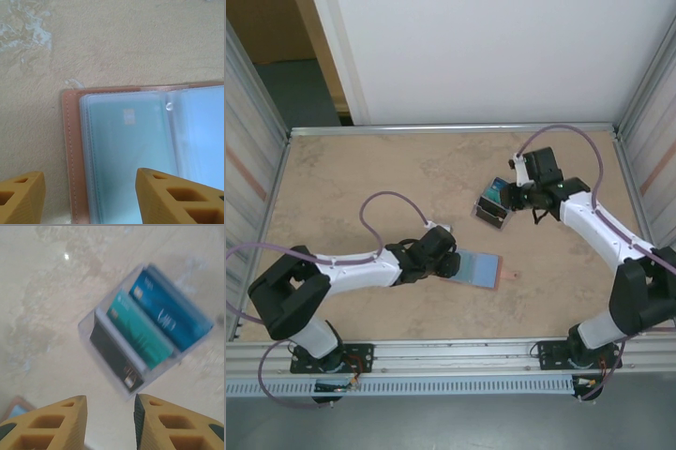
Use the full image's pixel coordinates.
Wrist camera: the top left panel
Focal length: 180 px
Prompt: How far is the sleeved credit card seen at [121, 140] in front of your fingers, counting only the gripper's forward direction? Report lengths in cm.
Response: 3.1 cm

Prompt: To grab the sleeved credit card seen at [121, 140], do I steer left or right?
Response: Right

